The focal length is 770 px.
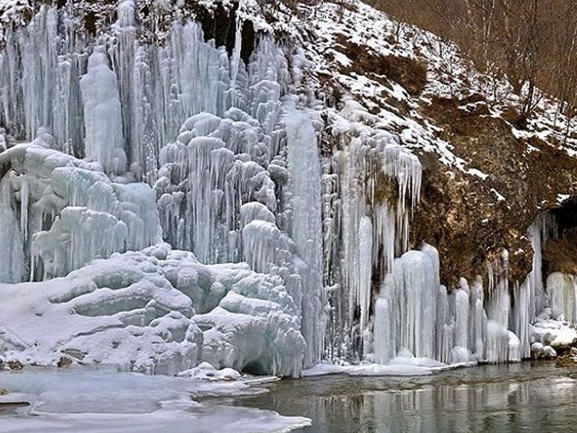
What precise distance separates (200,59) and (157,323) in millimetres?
5884

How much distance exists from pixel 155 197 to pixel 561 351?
9792 mm

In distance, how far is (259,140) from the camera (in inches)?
586

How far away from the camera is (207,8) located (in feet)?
51.3

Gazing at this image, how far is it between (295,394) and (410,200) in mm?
6172

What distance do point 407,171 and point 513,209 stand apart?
3399 mm

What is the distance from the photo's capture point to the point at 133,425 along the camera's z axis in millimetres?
7536

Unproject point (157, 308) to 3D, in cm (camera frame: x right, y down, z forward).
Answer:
(-204, 143, 1169)

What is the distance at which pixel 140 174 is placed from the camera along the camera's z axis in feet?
47.1

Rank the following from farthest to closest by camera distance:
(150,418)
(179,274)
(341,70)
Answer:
(341,70) > (179,274) > (150,418)

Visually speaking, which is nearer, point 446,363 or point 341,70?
point 446,363

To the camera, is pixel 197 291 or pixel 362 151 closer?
pixel 197 291

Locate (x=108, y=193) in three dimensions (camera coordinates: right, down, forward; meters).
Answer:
(-3.07, -0.40, 12.90)

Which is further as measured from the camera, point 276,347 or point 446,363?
point 446,363

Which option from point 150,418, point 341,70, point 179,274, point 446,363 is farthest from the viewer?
point 341,70

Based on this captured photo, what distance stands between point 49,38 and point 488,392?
1046 centimetres

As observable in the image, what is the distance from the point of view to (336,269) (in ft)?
49.2

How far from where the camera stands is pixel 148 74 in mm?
14842

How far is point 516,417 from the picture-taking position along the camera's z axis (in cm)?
908

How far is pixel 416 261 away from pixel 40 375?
7.78m

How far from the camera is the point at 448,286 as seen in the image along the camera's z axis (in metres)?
16.0

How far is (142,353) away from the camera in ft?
36.0

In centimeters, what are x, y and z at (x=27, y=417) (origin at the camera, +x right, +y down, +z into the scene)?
(-270, 207, 762)
